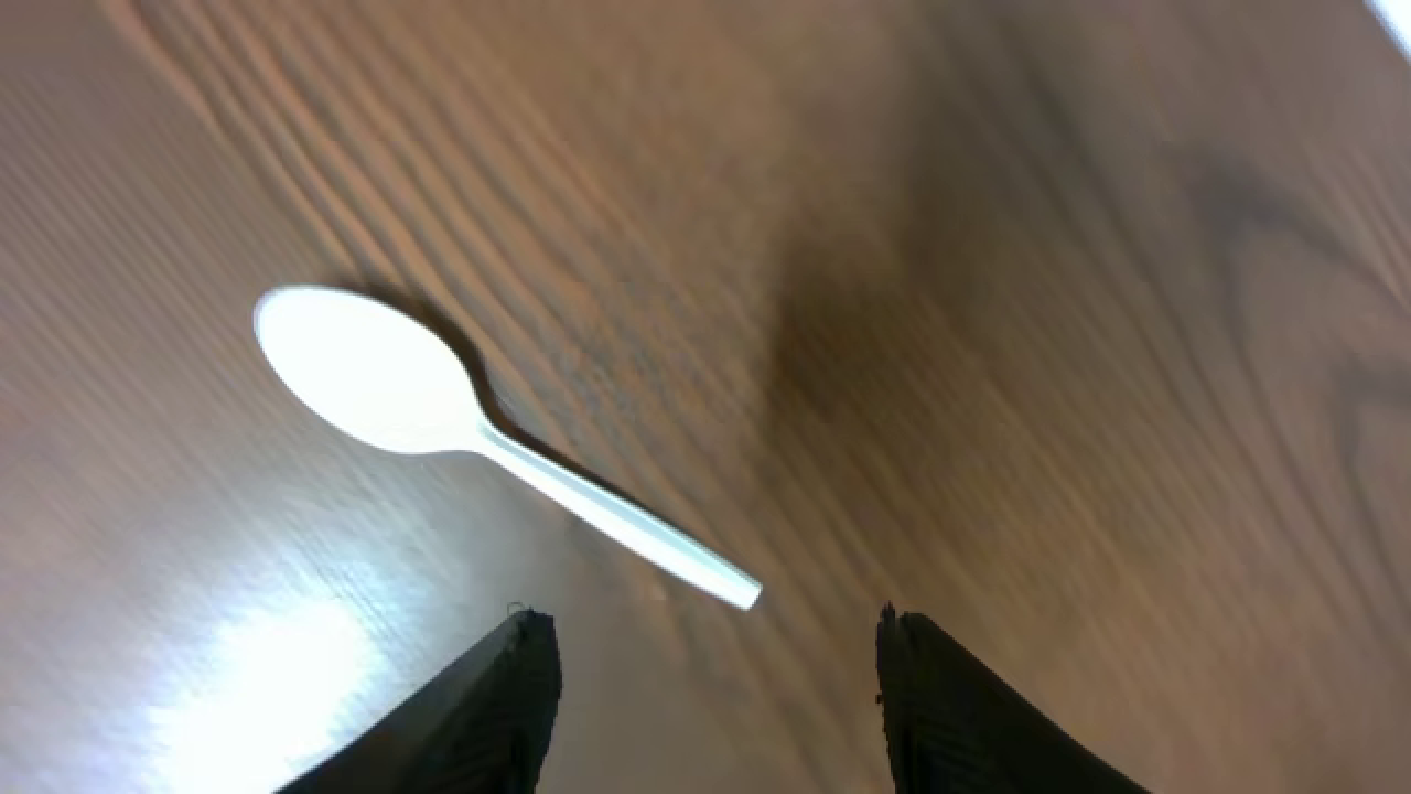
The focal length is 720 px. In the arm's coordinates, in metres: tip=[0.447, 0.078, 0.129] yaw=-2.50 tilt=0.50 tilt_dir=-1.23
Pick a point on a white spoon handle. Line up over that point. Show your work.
White spoon handle: at (629, 526)
Spot straight below the gripper: (638, 509)
Error right in the image ~ -0.003 m
Error up in the image ~ -0.005 m
Image right, in the arm's axes = (cos(yaw), sin(yaw)) = (cos(-2.50), sin(-2.50)) = (-0.801, -0.598)
Image up, in the arm's axes = (-sin(yaw), cos(yaw)) = (0.598, -0.801)
Move = error right * image right + error up * image up = -0.003 * (-0.801, -0.598) + (-0.005) * (0.598, -0.801) = (-0.001, 0.006) m
New position = tip + move = (0.447, 0.078) + (-0.001, 0.006) = (0.446, 0.084) m
Distance to move = sqrt((-0.001)**2 + 0.006**2) = 0.006 m
Lined up to begin with (within 0.02 m)? 0.006 < 0.02, so yes
